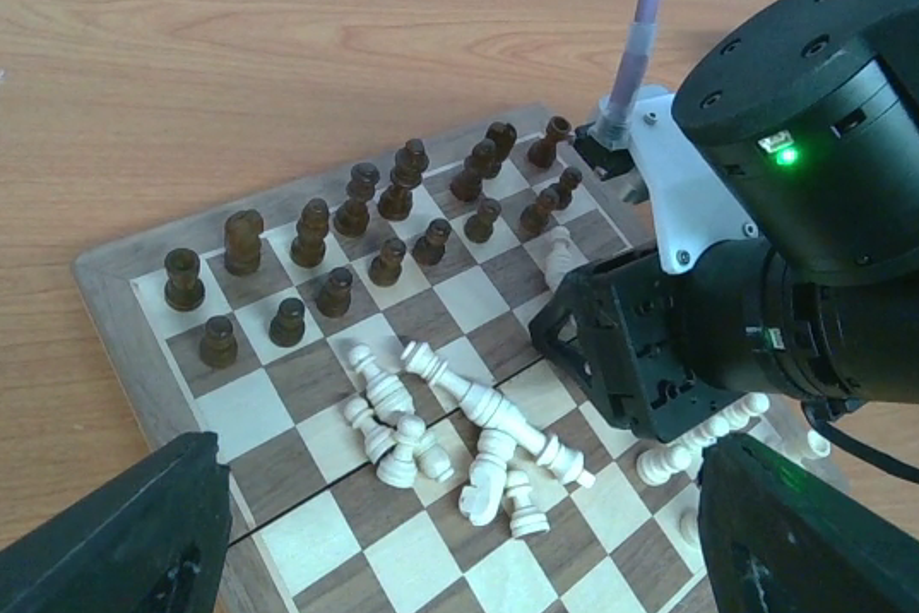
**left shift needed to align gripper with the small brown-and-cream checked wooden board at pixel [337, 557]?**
Yes.

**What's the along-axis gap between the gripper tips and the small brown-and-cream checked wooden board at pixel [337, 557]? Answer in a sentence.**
The axial distance from the jaws to the small brown-and-cream checked wooden board at pixel [337, 557] is 0.111 m.

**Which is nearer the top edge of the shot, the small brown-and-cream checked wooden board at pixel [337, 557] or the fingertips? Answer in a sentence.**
The fingertips are closer to the top edge than the small brown-and-cream checked wooden board at pixel [337, 557].

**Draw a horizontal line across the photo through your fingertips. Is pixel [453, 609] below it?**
Yes.

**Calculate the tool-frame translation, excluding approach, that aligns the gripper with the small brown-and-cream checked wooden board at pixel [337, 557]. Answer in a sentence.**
It's 0.049 m to the left and 0.153 m down in the gripper's frame.

